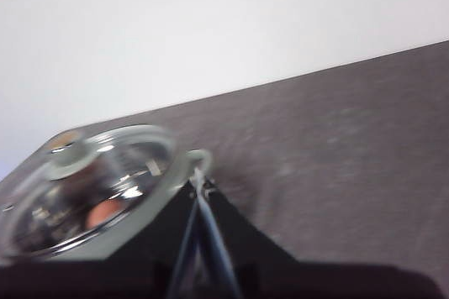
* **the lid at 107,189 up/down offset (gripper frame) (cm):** 22.4 down
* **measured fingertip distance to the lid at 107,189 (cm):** 43.8
